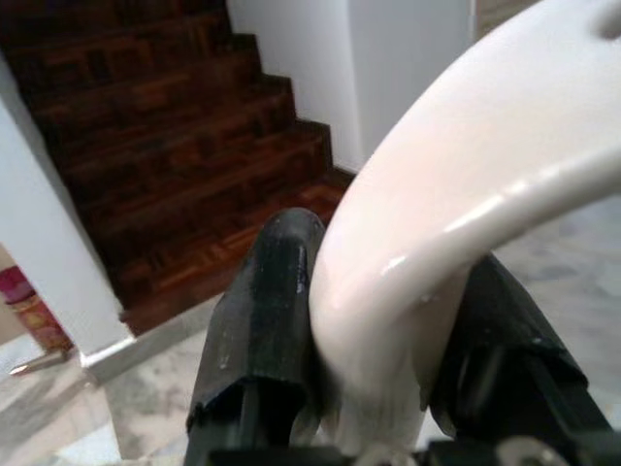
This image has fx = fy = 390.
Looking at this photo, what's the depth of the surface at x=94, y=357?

Roughly 105.0 cm from the viewpoint.

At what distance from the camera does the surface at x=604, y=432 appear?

6.4 cm, roughly.

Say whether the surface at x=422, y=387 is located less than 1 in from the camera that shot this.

nope

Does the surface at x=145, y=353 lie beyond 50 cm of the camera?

yep

